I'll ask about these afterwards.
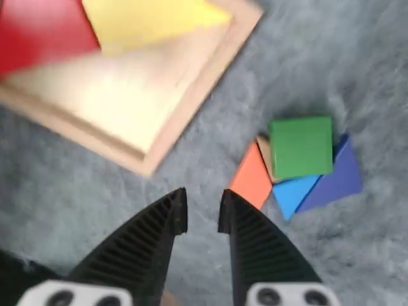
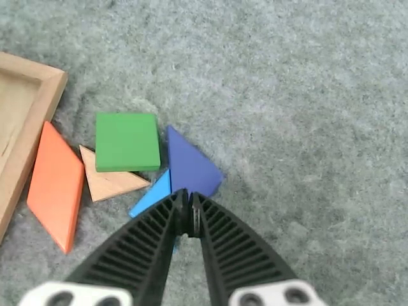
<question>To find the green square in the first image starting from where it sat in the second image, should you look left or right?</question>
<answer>right</answer>
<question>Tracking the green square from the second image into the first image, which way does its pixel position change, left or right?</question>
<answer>right</answer>
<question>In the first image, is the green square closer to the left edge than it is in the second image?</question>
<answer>no</answer>
